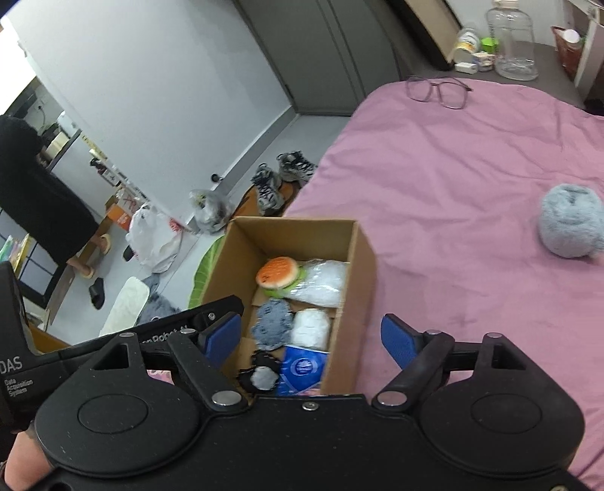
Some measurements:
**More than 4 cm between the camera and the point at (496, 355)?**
Yes

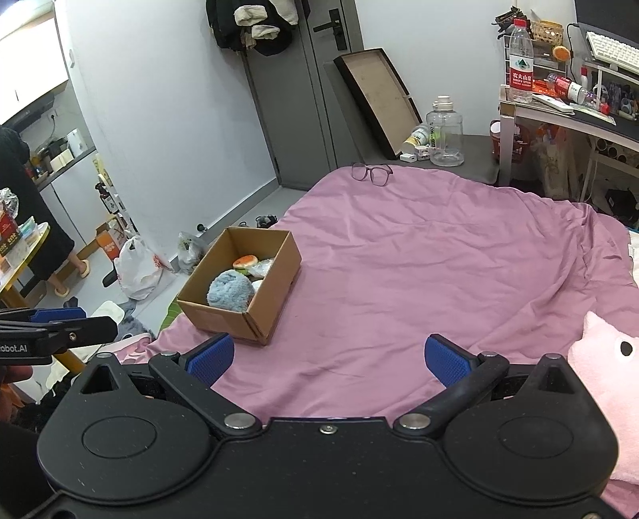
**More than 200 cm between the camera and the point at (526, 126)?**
No

